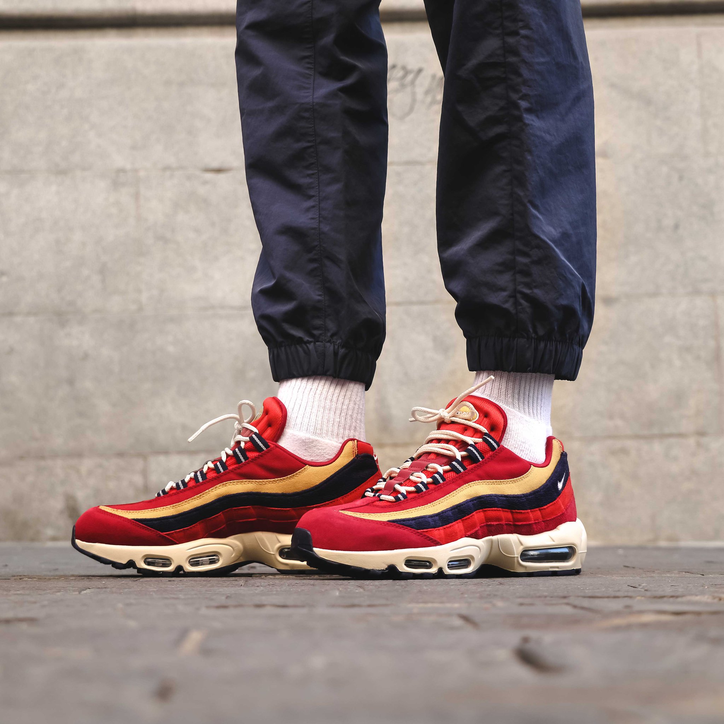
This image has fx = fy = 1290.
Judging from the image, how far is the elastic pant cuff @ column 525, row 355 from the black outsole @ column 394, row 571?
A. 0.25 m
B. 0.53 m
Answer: A
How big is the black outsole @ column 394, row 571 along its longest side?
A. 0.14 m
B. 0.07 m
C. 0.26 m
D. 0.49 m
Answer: C
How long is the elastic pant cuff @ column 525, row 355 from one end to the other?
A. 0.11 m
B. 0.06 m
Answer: A
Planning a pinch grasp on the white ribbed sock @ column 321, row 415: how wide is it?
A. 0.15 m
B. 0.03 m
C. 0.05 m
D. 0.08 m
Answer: D
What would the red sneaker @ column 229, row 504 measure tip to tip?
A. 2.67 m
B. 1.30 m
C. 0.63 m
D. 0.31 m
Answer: D
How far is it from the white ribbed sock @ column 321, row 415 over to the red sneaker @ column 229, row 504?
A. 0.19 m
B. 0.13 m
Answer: B
